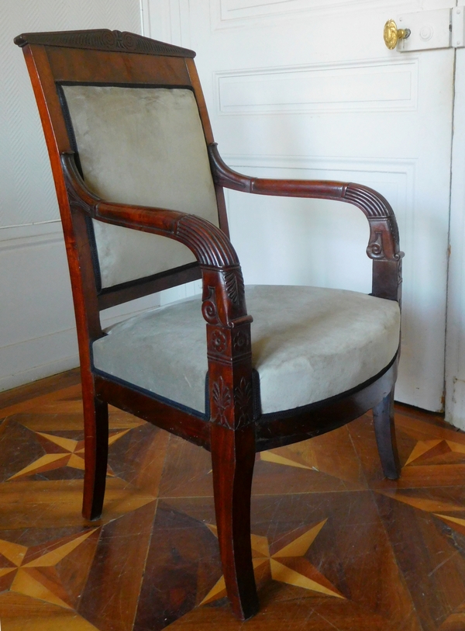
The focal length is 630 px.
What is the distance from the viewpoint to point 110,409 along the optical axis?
6.27 feet

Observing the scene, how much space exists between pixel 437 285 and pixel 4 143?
140 cm

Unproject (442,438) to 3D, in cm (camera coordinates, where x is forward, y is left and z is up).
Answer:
(167, -56, -32)

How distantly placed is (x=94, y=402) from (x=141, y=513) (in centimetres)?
31

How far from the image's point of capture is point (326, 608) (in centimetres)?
110

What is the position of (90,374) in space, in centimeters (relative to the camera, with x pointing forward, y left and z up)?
(123, 28, -12)

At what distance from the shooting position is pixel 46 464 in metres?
1.61

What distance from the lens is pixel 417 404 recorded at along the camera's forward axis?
1.83 metres

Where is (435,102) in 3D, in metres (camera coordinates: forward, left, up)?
(1.60, -0.51, 0.54)

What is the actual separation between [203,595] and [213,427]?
0.36 metres

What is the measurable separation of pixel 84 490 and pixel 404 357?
3.19 feet

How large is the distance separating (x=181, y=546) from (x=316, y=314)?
545mm

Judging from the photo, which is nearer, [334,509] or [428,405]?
[334,509]

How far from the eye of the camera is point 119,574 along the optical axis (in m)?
1.20

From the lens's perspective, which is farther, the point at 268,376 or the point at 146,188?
the point at 146,188

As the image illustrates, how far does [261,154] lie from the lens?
2.01 m

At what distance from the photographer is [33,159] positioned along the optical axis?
82.4 inches

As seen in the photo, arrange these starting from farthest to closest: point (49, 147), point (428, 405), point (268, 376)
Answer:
point (428, 405) > point (49, 147) > point (268, 376)

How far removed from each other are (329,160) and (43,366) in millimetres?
1186

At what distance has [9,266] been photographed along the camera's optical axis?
2078 mm

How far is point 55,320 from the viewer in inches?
87.8

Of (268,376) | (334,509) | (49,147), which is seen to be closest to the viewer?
(268,376)

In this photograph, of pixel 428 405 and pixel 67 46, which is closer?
pixel 67 46
